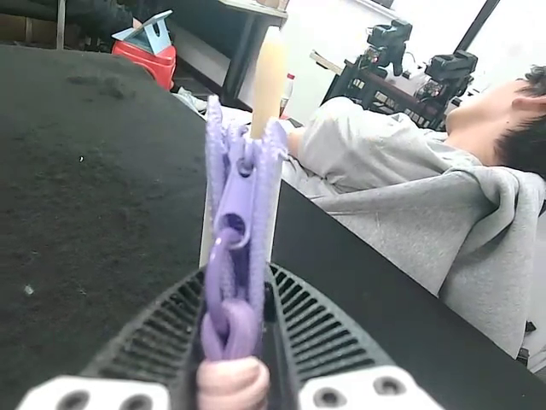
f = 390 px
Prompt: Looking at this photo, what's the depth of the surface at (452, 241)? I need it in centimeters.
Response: 54.2 centimeters

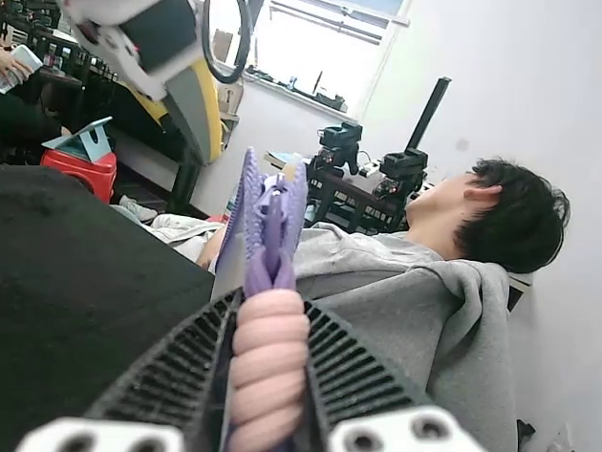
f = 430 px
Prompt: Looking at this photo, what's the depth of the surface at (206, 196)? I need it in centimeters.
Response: 245.6 centimeters

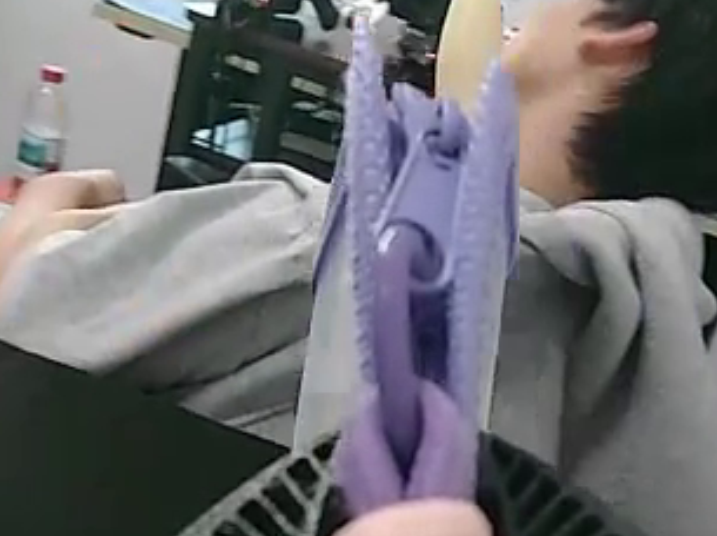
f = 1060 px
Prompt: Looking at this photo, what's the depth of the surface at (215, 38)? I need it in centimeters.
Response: 122.9 centimeters

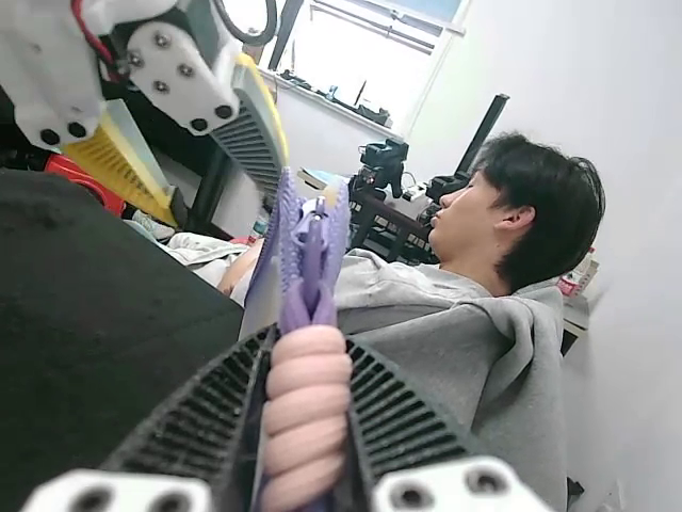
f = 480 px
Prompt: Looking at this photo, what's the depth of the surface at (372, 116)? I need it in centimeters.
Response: 203.9 centimeters

